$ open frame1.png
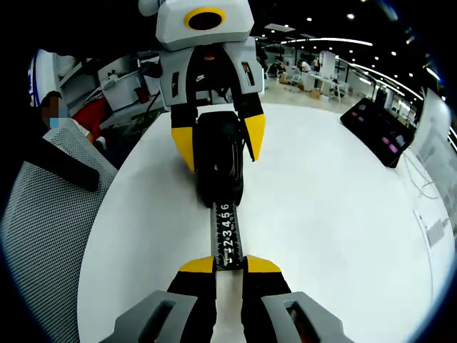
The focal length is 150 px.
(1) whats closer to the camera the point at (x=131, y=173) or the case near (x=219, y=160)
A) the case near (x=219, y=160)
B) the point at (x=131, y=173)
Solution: A) the case near (x=219, y=160)
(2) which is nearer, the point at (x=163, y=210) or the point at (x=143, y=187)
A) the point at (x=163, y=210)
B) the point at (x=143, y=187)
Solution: A) the point at (x=163, y=210)
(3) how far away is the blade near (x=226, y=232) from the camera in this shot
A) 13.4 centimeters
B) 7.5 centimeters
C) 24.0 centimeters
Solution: A) 13.4 centimeters
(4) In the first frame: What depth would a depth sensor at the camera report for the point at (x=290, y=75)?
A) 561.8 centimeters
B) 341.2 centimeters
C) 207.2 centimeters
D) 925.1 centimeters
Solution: B) 341.2 centimeters
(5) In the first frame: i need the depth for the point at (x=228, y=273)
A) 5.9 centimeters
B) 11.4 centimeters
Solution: B) 11.4 centimeters
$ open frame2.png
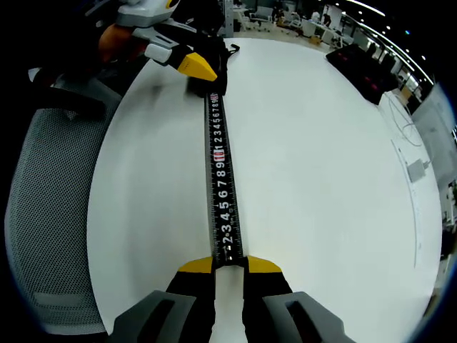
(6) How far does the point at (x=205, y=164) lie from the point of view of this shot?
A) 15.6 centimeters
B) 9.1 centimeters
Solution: A) 15.6 centimeters
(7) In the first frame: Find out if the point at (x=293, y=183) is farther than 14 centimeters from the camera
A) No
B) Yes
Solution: B) Yes
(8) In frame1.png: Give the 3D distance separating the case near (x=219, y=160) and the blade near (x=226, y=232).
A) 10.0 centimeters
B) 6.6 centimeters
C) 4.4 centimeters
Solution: B) 6.6 centimeters
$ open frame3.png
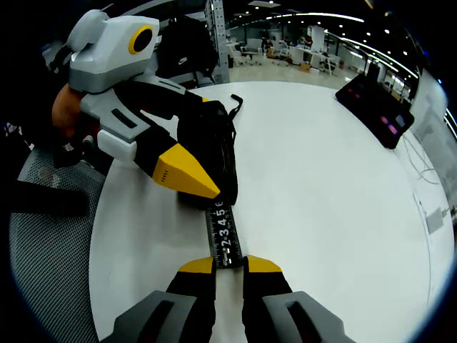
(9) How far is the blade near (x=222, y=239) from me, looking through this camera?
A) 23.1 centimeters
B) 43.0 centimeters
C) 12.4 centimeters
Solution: C) 12.4 centimeters
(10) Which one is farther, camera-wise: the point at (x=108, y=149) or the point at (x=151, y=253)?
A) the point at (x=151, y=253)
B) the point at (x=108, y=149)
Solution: A) the point at (x=151, y=253)
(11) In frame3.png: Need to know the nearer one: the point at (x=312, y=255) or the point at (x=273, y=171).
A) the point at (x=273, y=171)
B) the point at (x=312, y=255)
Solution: B) the point at (x=312, y=255)
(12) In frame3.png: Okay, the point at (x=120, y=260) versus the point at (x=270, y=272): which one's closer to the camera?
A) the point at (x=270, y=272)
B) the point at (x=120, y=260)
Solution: A) the point at (x=270, y=272)
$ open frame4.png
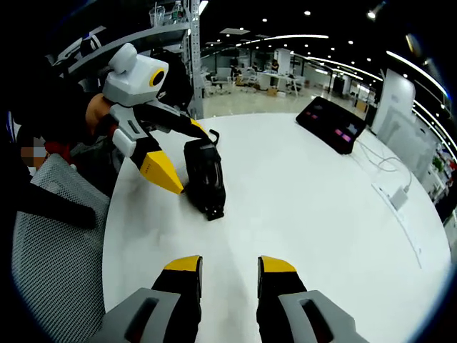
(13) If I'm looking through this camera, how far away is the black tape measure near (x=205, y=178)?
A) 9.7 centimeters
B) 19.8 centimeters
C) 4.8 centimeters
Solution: B) 19.8 centimeters
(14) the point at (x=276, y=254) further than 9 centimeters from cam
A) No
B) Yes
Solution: B) Yes
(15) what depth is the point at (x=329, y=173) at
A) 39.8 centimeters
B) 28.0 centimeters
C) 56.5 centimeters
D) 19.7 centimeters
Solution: B) 28.0 centimeters
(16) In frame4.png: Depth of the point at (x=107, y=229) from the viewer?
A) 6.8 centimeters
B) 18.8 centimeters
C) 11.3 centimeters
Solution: B) 18.8 centimeters
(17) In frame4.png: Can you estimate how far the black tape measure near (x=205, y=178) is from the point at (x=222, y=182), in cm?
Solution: 2.4 centimeters
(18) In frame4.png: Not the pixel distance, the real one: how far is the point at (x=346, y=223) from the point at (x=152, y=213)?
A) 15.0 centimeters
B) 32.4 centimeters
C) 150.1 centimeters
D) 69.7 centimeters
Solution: B) 32.4 centimeters
